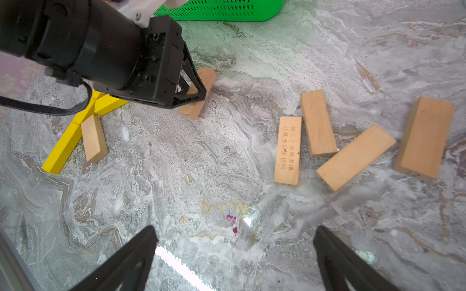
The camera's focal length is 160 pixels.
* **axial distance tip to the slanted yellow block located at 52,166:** 18cm
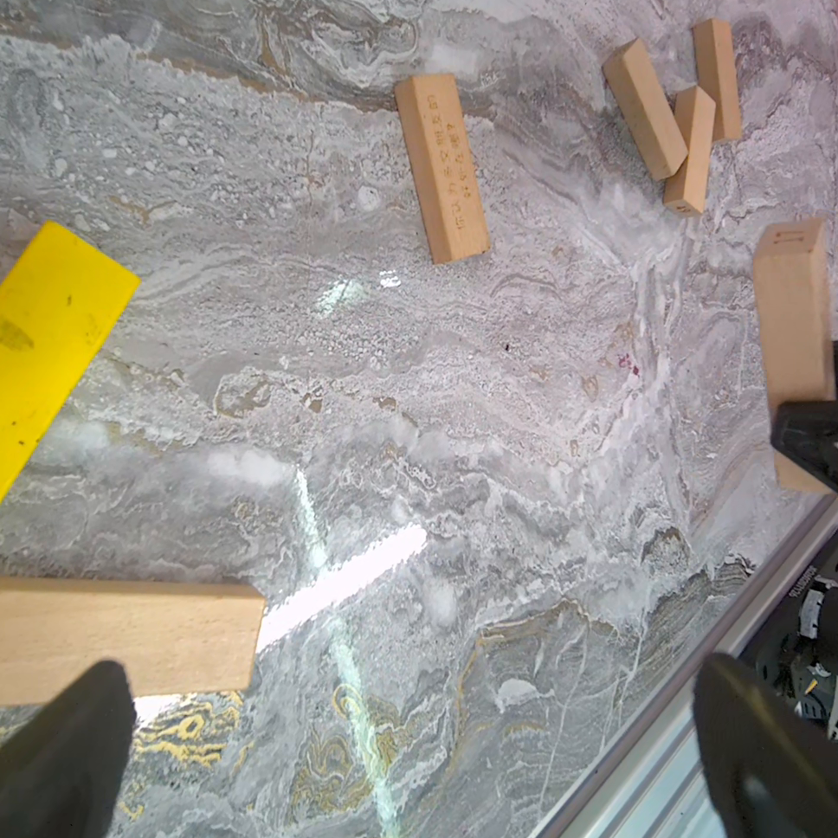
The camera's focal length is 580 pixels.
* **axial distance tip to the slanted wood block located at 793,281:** 9cm
